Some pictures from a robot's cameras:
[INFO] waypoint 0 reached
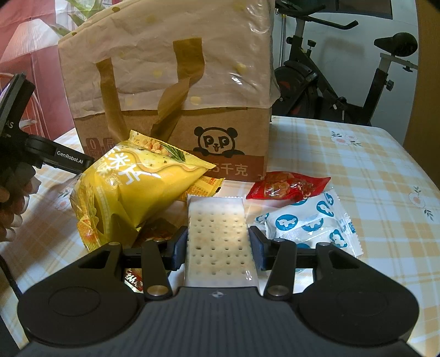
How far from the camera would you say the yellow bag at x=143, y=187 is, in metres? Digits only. 0.159
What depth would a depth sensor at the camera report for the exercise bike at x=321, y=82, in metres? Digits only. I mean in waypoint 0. 0.989
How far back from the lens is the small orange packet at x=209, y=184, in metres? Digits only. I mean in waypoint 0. 0.225
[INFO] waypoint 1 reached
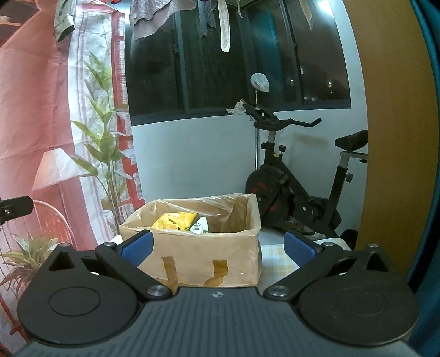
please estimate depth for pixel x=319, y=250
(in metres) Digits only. 0.083
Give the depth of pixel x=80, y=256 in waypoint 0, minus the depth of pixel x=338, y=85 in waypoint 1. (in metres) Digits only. -1.036
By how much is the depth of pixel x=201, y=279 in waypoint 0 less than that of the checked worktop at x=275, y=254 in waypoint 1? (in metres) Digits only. 0.521
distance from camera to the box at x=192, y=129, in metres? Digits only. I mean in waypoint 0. 0.216
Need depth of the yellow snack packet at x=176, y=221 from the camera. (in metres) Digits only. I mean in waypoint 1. 0.484
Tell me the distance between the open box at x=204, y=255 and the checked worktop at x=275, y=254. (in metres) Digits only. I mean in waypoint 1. 0.334
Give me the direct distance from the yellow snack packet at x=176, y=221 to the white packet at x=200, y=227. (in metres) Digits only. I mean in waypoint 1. 0.061
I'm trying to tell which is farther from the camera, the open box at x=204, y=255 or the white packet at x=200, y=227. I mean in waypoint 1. white packet
